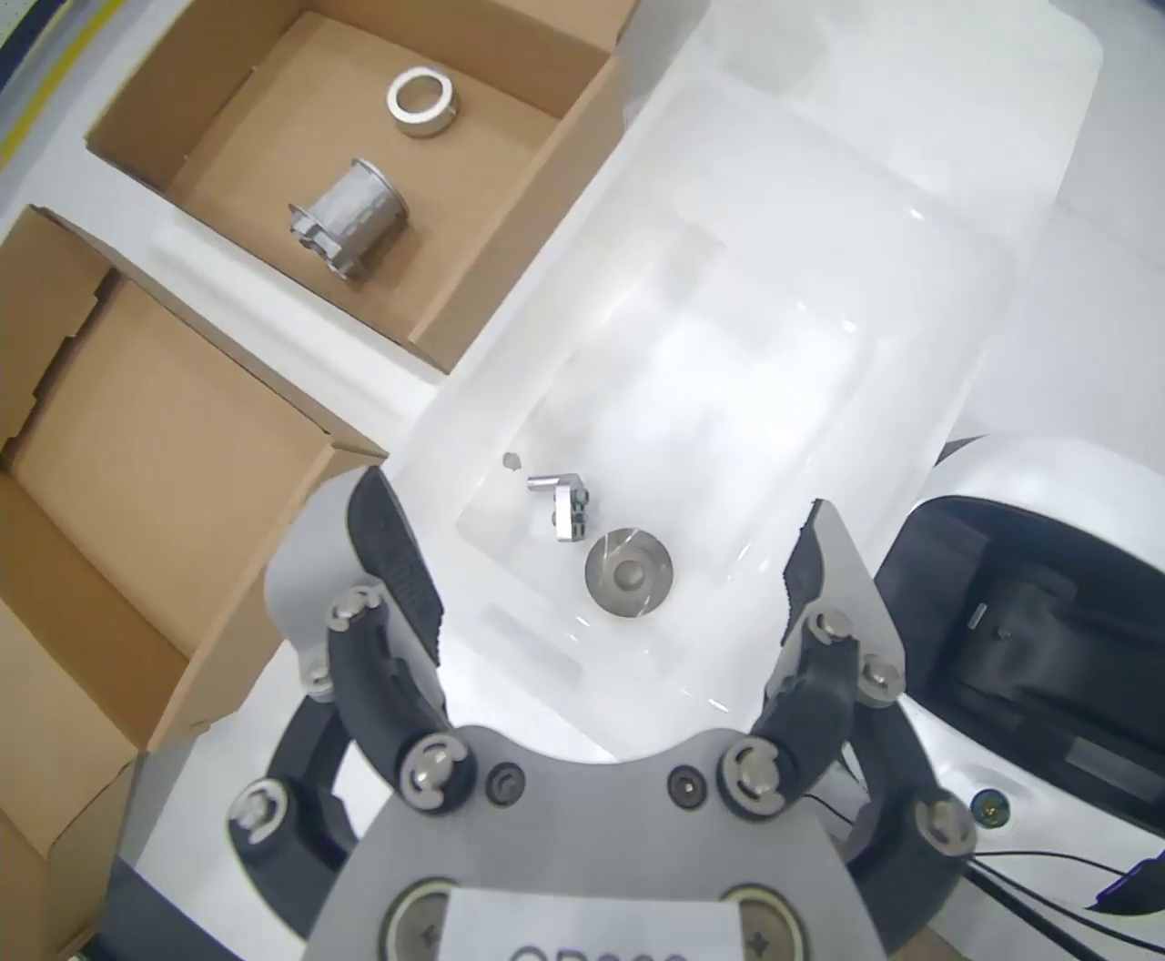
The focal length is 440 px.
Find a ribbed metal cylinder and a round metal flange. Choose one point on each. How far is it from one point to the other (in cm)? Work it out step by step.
Ribbed metal cylinder: pixel (349, 217), depth ≈ 25.7 cm
Round metal flange: pixel (629, 573), depth ≈ 27.0 cm
Difference across the image ≈ 27.6 cm
Depth difference = 27.0 - 25.7 = 1.3 cm
Distance = √(difference across the image² + depth difference²) = √(27.6² + 1.3²) = 27.6 cm
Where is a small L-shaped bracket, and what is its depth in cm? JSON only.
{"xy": [565, 509], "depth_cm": 26.5}
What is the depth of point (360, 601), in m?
0.083
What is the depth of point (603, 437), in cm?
29.0
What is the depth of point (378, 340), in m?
0.297
